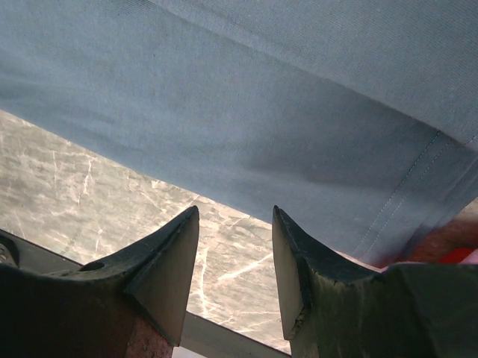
Q: So how far away from us is the cloth at 327,111 in this picture (meters)?
A: 0.146 m.
Q: Am I to the right of the cloth at 327,111, meaning I should slide left? Reply YES or NO.
A: NO.
